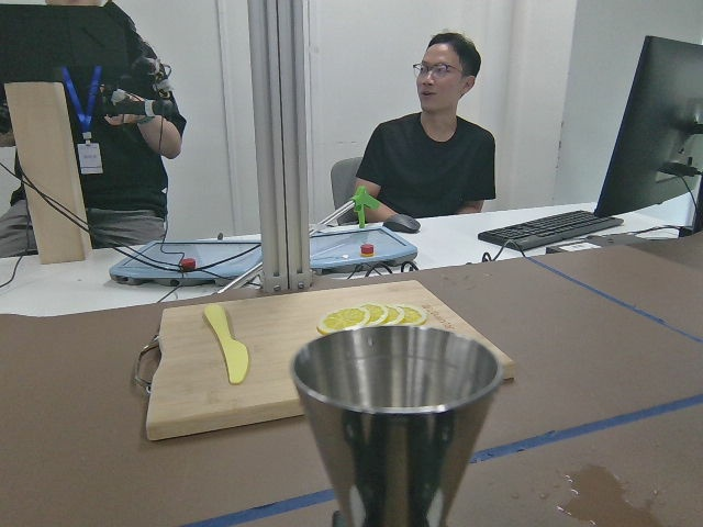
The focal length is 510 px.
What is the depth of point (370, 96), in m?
2.60
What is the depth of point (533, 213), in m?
1.56
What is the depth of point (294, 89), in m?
0.62
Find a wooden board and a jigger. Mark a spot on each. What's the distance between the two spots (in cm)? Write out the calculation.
Wooden board: at (193, 400), depth ≈ 42.8 cm
Jigger: at (397, 397), depth ≈ 14.2 cm
Offset across the image ≈ 16.4 cm
Depth offset = 42.8 - 14.2 = 28.6 cm
Total distance = sqrt(offset across the image^2 + depth offset^2) = sqrt(16.4^2 + 28.6^2) = 33.0 cm
